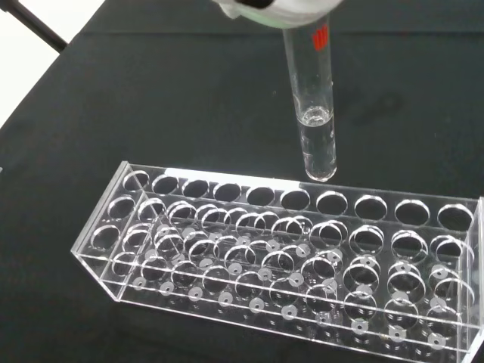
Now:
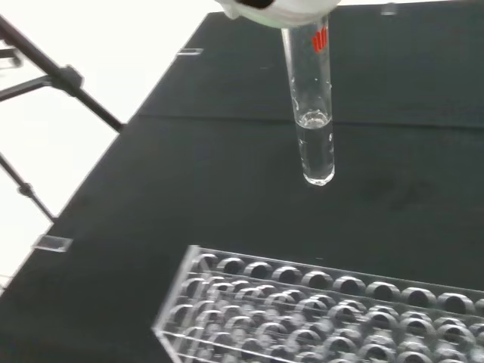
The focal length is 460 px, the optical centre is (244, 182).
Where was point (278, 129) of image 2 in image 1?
[240, 44]
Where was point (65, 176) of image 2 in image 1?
hidden
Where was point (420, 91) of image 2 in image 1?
out of view
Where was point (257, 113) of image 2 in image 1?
[217, 27]
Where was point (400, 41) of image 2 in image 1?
out of view
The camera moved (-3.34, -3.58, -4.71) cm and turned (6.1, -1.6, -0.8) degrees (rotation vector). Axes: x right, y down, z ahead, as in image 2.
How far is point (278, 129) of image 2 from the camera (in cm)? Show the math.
Same point in image 1: (240, 44)
Lens distortion: small
Corrected for the turn = (240, 44) rotated by (-6.1, 1.6, 0.8) degrees = (254, 96)
Shift in y = 96 - 129 = -33 px
Pixels from centre = 96 - 182 = -86 px
Depth = (focal length * move down - pixels from centre * move ahead) / shift = (460 * (-3.58) - (-86) * (-4.71)) / (-33) = (-1646.8 - 405.06) / (-33) = -2051.86 / (-33) = 62.2 cm
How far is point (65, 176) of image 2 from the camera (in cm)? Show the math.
Same point in image 1: hidden, so can't triangulate
Depth by eye: about 112.2 cm
